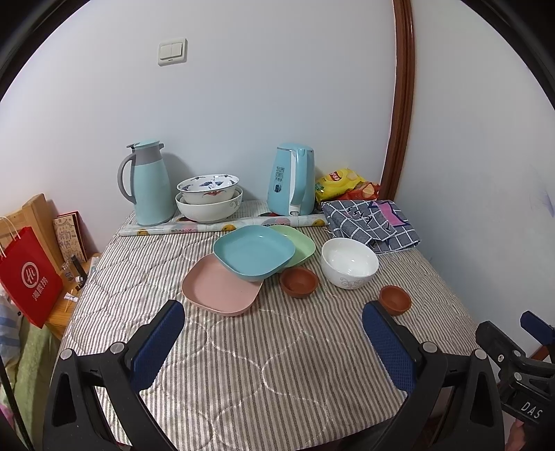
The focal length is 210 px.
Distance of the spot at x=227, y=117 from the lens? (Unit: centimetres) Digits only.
56.3
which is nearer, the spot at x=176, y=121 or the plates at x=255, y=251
plates at x=255, y=251
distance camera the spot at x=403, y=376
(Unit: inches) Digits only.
2.4
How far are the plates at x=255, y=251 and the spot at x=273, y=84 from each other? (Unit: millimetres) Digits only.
515
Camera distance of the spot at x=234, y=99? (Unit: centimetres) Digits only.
53.6
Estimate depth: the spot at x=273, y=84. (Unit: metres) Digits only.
0.529
